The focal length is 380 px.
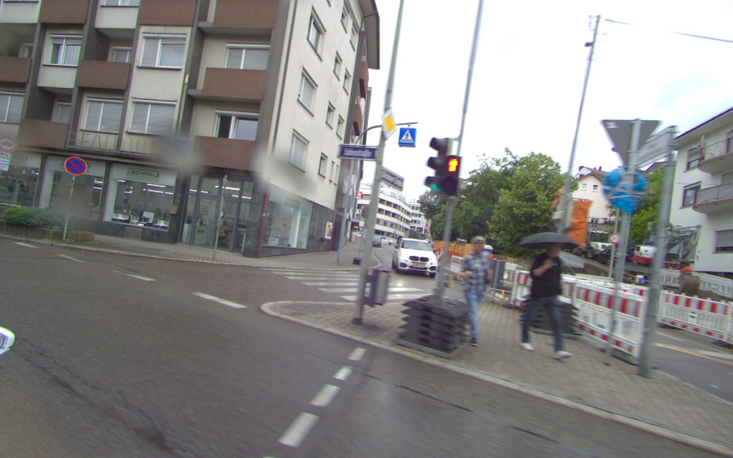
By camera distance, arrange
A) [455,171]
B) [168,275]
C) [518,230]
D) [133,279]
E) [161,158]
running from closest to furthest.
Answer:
[455,171], [133,279], [168,275], [161,158], [518,230]

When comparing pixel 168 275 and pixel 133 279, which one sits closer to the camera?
pixel 133 279

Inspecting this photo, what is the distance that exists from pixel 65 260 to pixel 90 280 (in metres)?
2.99

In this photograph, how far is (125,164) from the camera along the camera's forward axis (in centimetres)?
1756

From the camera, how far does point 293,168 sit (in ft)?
60.7

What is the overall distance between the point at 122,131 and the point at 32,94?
6.04m

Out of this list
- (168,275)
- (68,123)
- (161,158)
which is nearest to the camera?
(168,275)

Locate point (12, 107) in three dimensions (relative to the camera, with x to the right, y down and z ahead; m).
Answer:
(-18.08, -6.42, 19.14)

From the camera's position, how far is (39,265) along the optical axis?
8.39 meters

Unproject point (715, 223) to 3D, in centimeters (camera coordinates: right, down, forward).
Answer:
(2298, -103, 2493)

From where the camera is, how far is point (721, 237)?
24359 mm

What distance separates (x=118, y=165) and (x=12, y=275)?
41.6 ft

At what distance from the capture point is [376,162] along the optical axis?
6.44 m

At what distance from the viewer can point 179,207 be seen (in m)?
16.9

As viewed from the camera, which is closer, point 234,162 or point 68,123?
point 234,162

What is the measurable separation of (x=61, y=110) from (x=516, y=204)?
102 ft

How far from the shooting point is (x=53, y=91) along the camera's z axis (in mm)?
19024

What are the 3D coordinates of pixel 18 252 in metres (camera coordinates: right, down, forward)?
(-9.25, 0.34, 9.96)

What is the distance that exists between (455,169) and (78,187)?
27.6 meters

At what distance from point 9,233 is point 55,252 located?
3.93 meters

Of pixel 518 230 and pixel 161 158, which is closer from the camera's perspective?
pixel 161 158

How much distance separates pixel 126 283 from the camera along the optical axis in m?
7.60

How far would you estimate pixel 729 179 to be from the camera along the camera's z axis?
958 inches
